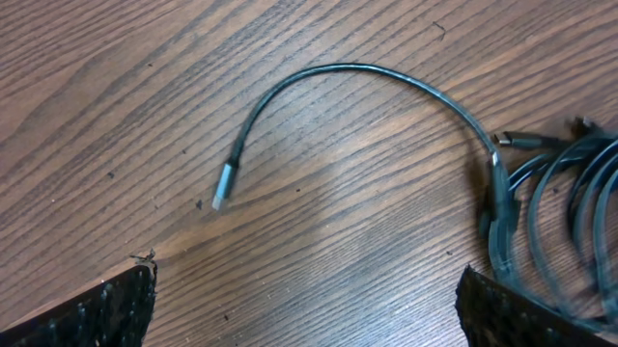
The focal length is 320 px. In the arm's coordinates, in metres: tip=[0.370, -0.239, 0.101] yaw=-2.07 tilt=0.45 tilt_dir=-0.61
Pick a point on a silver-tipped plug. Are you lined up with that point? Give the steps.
Silver-tipped plug: pixel (226, 181)
Spot straight below the gripper: (299, 224)
Gap right in the picture ≈ -0.047 m
Gap up in the picture ≈ 0.027 m
Picture right, in the arm's axes = (cos(yaw), sin(yaw)) = (cos(-2.07), sin(-2.07)) = (-0.479, -0.878)
Picture up, in the arm's axes = (-sin(yaw), cos(yaw)) = (0.878, -0.479)
Move = gap right × picture right + gap up × picture up = -0.047 × (-0.479, -0.878) + 0.027 × (0.878, -0.479) = (0.046, 0.028) m
New position = tip + move = (0.370, -0.239) + (0.046, 0.028) = (0.416, -0.211) m
Distance to move = √(0.046² + 0.028²) = 0.054 m
Lined up (within 0.02 m)? 0.054 ≥ 0.02, so no
